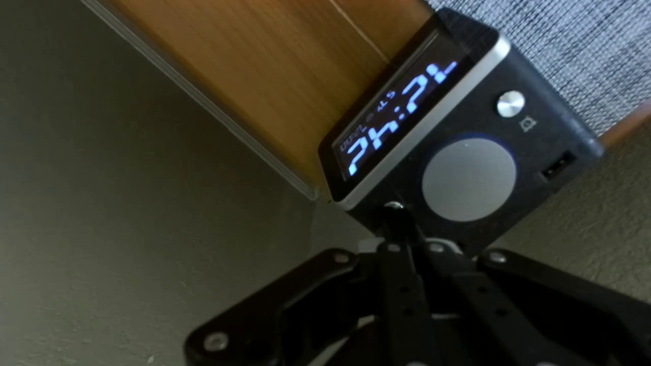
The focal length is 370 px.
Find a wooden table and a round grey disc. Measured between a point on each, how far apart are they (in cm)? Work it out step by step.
Wooden table: at (305, 51), depth ~ 20.4 cm
Round grey disc: at (469, 179), depth ~ 15.9 cm
Gap across the image ~ 10.2 cm
Depth gap = 20.4 - 15.9 = 4.5 cm
Total distance = sqrt(gap across the image**2 + depth gap**2) = sqrt(10.2**2 + 4.5**2) = 11.1 cm
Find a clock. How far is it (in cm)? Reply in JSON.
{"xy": [447, 131], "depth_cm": 15.4}
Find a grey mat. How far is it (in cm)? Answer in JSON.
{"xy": [574, 40], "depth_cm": 19.8}
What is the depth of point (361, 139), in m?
0.190
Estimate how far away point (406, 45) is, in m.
0.200
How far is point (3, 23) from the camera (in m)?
0.464
